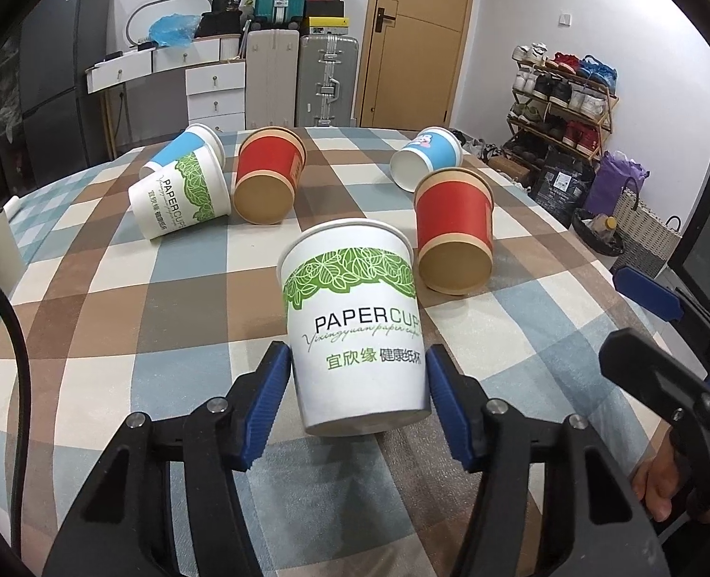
<question>How far is the white paper cup at column 360, row 326 from where the picture was taken?</question>
<answer>about 106 mm</answer>
<question>Between the white paper cup at column 360, row 326 and the point at column 516, row 266, how far is it?</question>
<answer>about 204 mm</answer>
<question>Depth estimate for the point at column 251, row 54, please.</question>
<answer>about 1150 mm</answer>
<question>Calculate the distance from the point at column 546, row 164 to the point at column 595, row 211.</question>
<answer>about 392 mm</answer>
<question>Does the point at column 180, row 310 appear closer to the camera than the point at column 249, row 449 in this picture? Answer yes or no.</question>
<answer>no</answer>
<question>Measure how far the point at column 443, row 263 and the point at column 251, row 54 are from each other.</question>
<answer>about 1704 mm</answer>
<question>how far is it the point at column 180, row 310 to the point at column 249, row 449</question>
<answer>about 141 mm</answer>
<question>Camera-wise, the point at column 546, row 164 or the point at column 516, row 266, which is closer?</question>
<answer>the point at column 516, row 266</answer>
